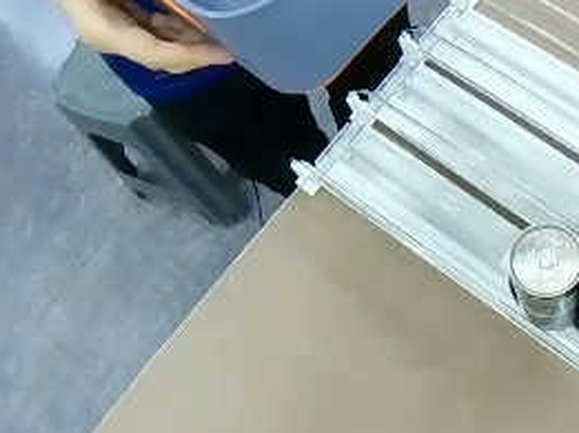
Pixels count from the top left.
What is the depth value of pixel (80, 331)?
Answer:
approx. 70 inches
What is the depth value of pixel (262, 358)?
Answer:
approx. 27 inches
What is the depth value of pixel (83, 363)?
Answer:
approx. 69 inches
